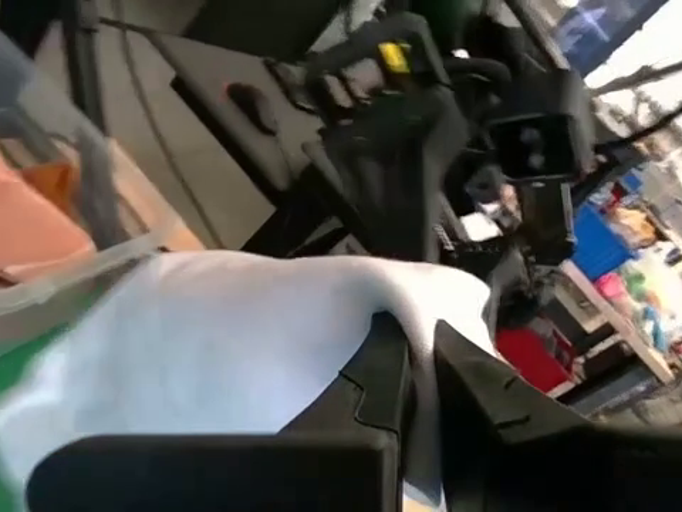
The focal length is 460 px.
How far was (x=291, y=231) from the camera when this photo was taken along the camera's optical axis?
81.2 centimetres

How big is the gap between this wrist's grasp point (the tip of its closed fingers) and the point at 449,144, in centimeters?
11.4

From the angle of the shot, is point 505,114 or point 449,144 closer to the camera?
point 449,144

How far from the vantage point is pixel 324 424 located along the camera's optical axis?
0.06 m

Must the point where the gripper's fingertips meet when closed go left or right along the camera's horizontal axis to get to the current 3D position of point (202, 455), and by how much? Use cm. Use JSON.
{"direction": "left", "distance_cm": 2.8}

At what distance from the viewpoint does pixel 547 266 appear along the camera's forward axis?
448 mm

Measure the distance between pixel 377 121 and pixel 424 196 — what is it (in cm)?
4.0

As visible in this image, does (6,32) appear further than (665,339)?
No

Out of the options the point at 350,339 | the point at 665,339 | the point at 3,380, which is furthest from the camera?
the point at 665,339

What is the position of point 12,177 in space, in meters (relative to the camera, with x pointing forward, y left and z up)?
(0.364, 0.251, 0.060)

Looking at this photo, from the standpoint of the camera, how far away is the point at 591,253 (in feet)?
6.89

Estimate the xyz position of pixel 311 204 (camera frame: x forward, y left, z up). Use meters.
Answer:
(0.807, 0.050, 0.091)

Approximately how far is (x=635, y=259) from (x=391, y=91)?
2.47 meters

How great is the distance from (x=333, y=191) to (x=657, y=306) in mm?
2159

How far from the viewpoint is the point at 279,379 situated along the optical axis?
0.394ft

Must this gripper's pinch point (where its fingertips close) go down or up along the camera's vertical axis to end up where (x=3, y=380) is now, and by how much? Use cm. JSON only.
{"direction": "down", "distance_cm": 8.3}

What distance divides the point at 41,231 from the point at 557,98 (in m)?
0.37

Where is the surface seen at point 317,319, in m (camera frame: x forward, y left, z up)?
(0.115, 0.006, -0.016)

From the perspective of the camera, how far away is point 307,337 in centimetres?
11.6

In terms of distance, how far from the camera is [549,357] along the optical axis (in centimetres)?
245.4

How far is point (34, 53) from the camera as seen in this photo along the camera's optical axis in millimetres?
443

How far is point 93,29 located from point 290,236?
448 mm

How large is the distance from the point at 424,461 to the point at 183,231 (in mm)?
607

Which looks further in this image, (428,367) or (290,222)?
(290,222)

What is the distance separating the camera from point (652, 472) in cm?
3.2

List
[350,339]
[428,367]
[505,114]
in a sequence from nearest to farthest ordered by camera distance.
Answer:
[428,367]
[350,339]
[505,114]

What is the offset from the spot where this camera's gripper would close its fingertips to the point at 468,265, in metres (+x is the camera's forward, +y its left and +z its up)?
(0.151, -0.056, 0.014)
